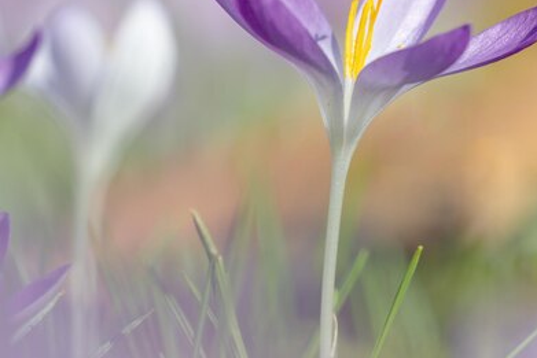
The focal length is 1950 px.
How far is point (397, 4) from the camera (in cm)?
25.6
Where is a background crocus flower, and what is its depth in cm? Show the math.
Pixel: (102, 113)
Edges: (74, 357), (135, 0)
Apparent size = √((135 - 74)² + (357 - 0)²) = 362 px
True size ≈ 5.7 cm
Distance from the camera = focal length × true size / apparent size = 1950 × 5.7 / 362 = 30.7 cm
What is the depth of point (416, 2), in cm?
25.6
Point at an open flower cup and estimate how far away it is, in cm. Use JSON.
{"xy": [371, 25], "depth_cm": 24.6}
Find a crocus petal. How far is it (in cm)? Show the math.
Pixel: (133, 77)
Edges: (103, 165), (158, 2)
Apparent size = √((158 - 103)² + (165 - 2)²) = 172 px
True size ≈ 2.7 cm
Distance from the camera = focal length × true size / apparent size = 1950 × 2.7 / 172 = 30.6 cm
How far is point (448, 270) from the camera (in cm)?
41.4
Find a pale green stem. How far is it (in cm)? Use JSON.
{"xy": [85, 258], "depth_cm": 30.0}
